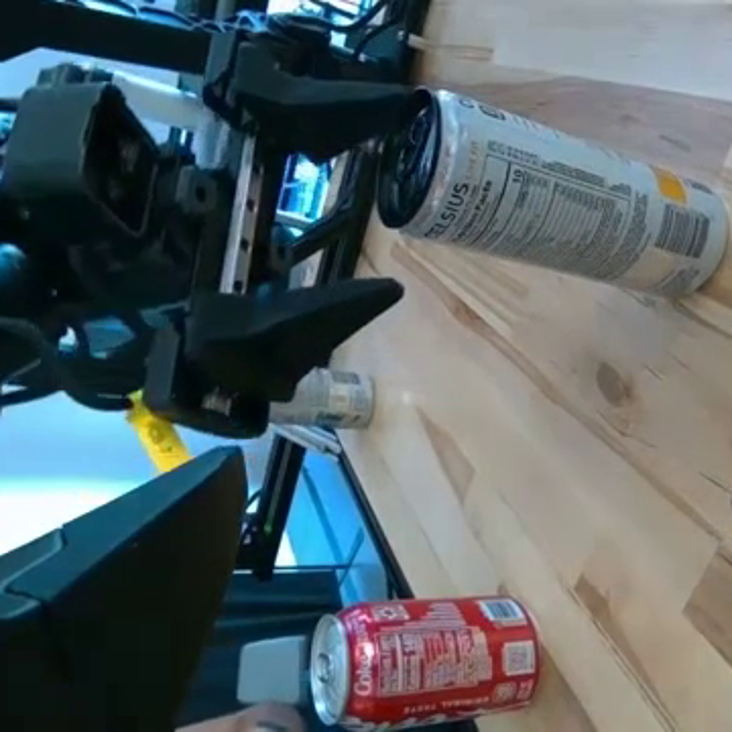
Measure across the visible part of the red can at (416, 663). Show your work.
Physical size ≈ 13.0 cm
Edge pixels: (311, 667), (539, 660)
Size in pixels = √((539 - 311)² + (667 - 660)²) = 228 px
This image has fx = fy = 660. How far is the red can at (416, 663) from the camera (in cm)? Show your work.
Distance from the camera = focal length × physical size / size in pixels = 660 × 13.0 / 228 = 37.6 cm
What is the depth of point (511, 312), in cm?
46.2
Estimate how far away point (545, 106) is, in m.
0.456
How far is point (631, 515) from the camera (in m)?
0.341
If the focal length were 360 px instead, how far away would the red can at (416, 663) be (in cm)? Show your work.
Distance from the camera = focal length × physical size / size in pixels = 360 × 13.0 / 228 = 20.5 cm
